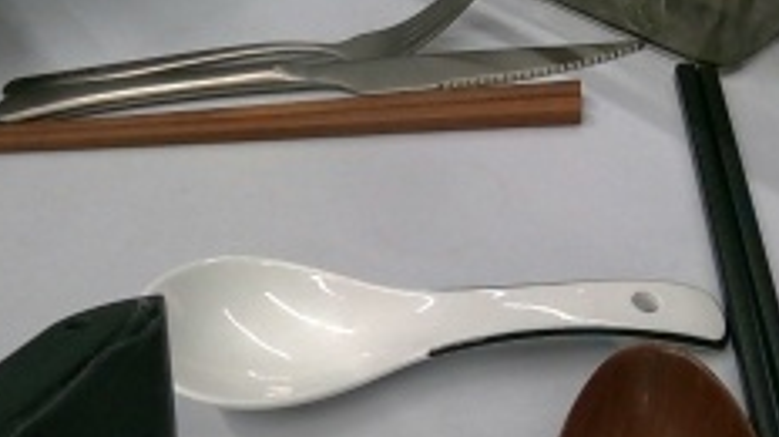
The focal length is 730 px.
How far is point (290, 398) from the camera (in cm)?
15.6
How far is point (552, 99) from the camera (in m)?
0.23
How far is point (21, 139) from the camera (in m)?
0.25
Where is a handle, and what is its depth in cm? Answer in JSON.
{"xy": [666, 310], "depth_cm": 16.4}
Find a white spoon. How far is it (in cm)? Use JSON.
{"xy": [287, 331], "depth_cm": 16.9}
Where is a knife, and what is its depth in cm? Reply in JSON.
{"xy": [478, 68], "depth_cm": 24.8}
